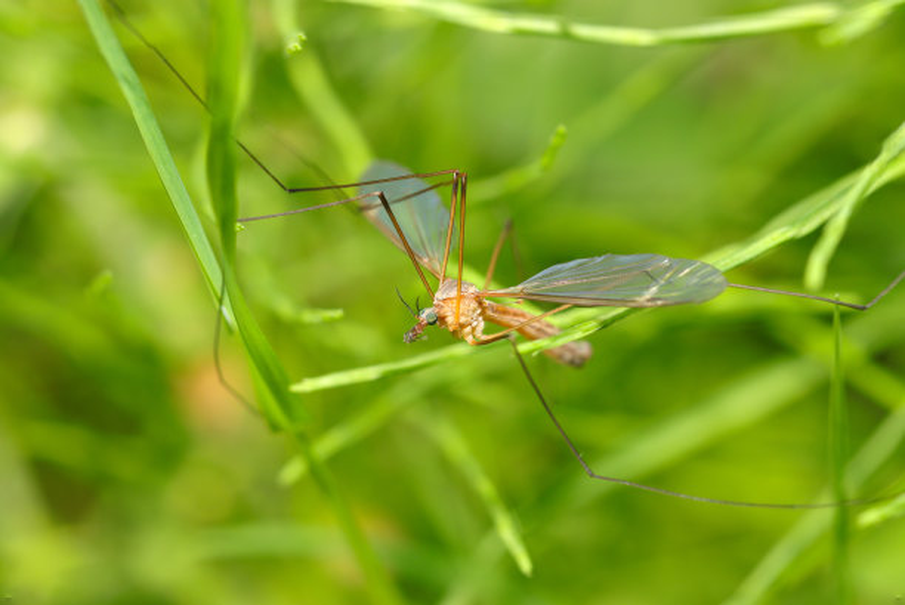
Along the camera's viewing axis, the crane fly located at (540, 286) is 9.3 cm out.
